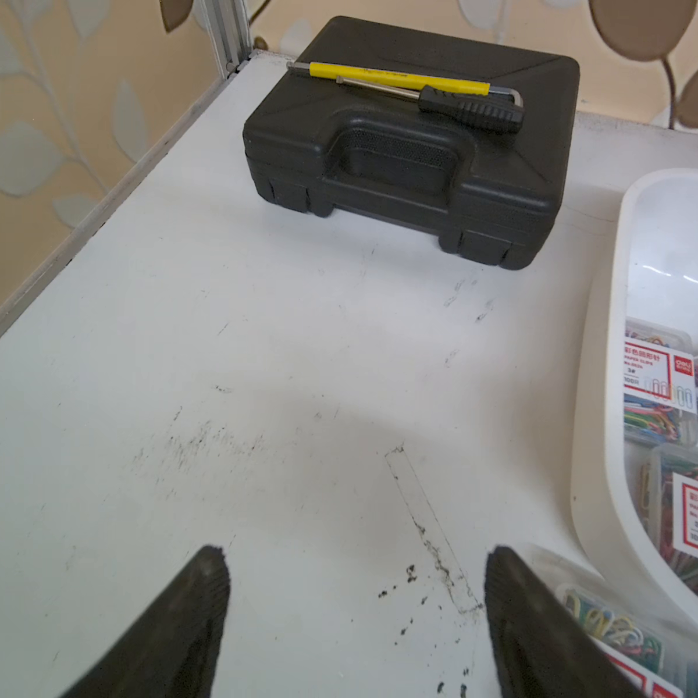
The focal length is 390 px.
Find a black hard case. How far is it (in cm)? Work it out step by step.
Location: (345, 149)
Opposite edges: (254, 111), (566, 167)
Apparent size = √((566 − 254)² + (167 − 111)²) = 317 px
True size ≈ 22.4 cm
Depth = focal length × true size / apparent size = 390 × 22.4 / 317 = 27.6 cm
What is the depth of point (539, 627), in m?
0.069
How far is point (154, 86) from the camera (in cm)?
42.2
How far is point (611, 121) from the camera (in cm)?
39.1
